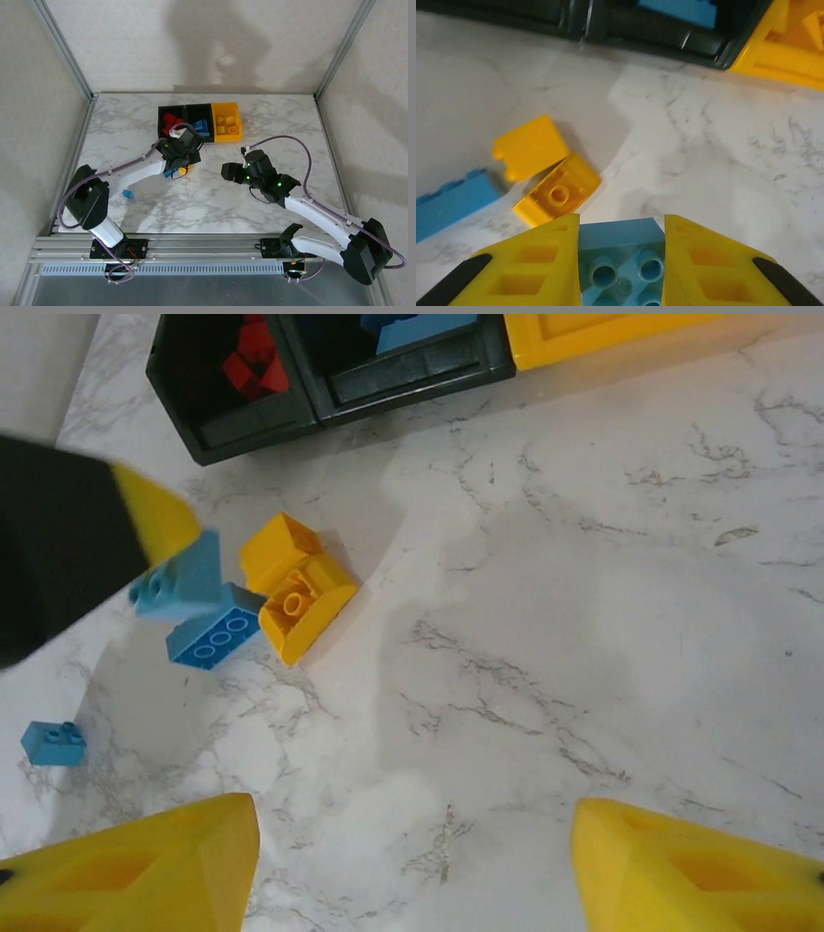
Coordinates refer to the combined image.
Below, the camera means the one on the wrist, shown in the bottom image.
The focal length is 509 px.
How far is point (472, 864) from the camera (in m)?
0.221
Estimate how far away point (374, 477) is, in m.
0.312
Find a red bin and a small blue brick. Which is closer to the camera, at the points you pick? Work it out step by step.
Red bin: at (232, 437), depth: about 34.5 cm
Small blue brick: at (54, 741), depth: about 38.1 cm
Depths: 34.5 < 38.1
Closer to the camera: red bin
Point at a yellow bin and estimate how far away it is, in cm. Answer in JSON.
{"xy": [605, 333], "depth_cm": 21.8}
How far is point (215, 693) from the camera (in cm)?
33.6
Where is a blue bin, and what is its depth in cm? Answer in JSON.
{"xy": [406, 385], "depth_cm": 27.1}
